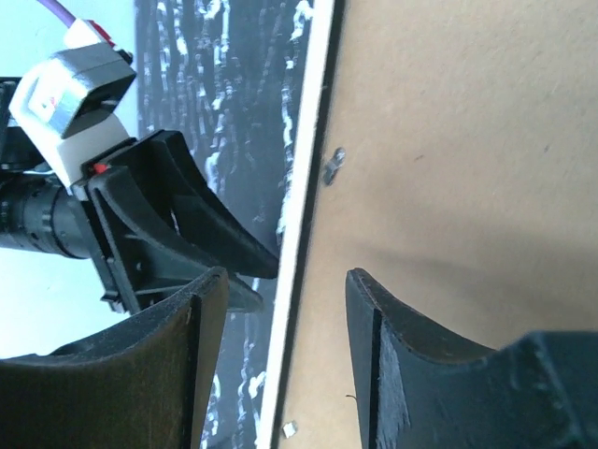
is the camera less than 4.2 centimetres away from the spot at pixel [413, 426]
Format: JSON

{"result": false}

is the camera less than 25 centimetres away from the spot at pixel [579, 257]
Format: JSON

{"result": true}

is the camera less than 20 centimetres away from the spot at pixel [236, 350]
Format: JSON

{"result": false}

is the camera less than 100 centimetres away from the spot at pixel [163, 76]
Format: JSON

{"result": true}

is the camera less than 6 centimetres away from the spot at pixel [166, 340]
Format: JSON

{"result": false}

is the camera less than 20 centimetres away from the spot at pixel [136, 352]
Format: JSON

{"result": true}

